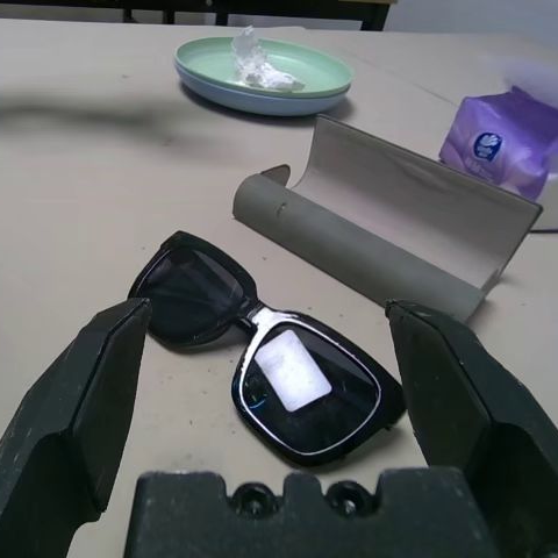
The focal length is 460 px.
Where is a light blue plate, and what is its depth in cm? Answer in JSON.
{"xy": [238, 99], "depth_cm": 41.9}
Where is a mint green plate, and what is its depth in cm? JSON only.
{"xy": [326, 76], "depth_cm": 50.9}
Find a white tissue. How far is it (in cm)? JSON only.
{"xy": [254, 72], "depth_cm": 42.7}
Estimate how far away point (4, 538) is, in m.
0.061
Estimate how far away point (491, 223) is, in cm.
26.9
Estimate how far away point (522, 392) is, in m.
0.081
